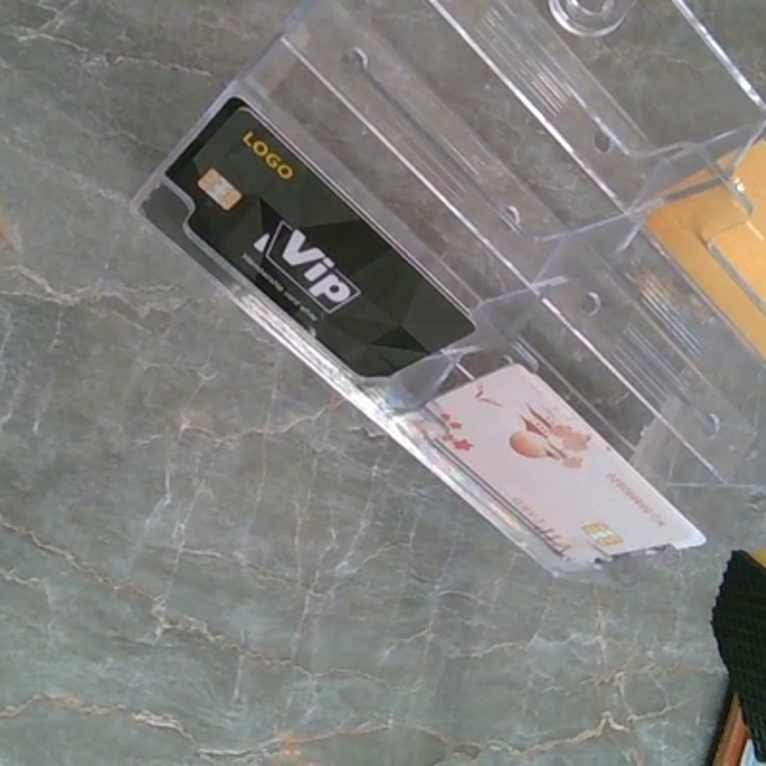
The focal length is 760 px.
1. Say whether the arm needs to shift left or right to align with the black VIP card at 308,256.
left
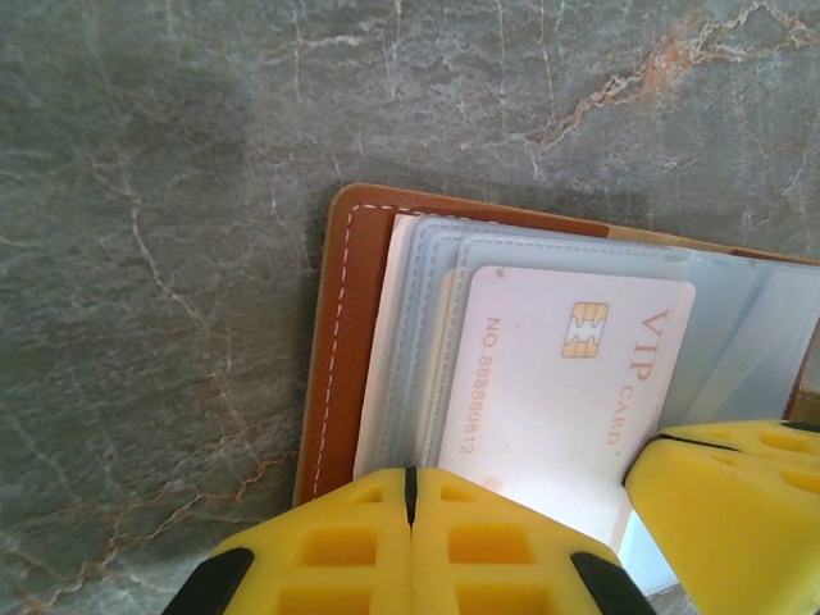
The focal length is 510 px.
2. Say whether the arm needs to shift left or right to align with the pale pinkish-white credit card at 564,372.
right
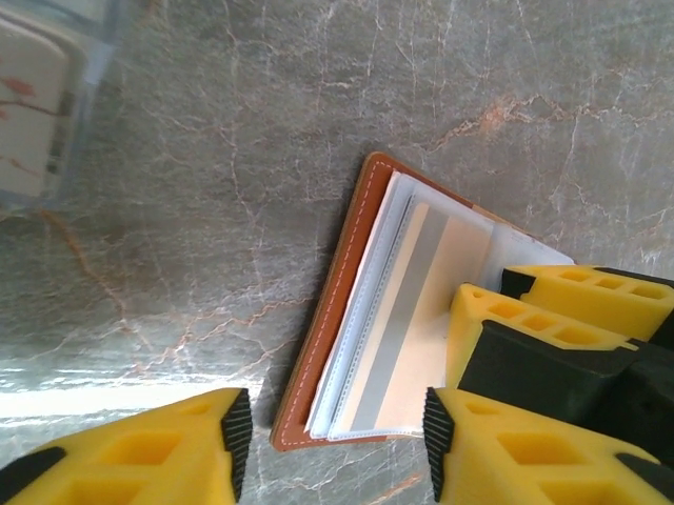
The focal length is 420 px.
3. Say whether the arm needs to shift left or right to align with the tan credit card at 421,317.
right
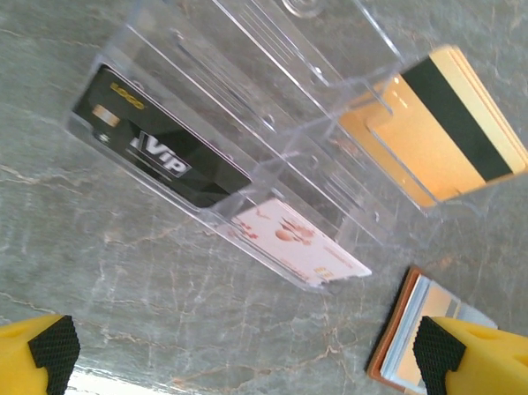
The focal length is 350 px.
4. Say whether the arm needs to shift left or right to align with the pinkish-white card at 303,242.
right
